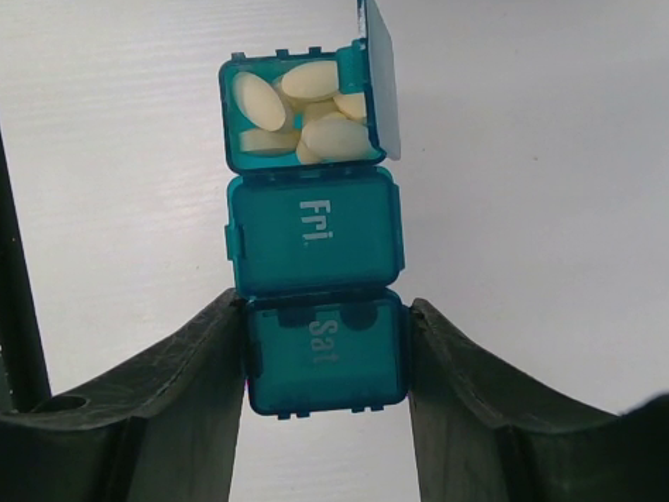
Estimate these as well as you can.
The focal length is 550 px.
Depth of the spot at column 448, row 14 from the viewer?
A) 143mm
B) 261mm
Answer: B
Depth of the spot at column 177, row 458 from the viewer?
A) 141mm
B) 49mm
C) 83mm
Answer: C
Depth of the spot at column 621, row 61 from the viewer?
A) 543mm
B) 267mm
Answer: B
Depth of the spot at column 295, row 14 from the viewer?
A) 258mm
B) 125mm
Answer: A
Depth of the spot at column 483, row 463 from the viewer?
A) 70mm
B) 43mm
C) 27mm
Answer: A
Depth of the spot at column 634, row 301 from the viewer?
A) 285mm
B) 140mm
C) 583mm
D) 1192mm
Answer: A
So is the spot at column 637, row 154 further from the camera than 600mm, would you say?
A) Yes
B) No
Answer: B
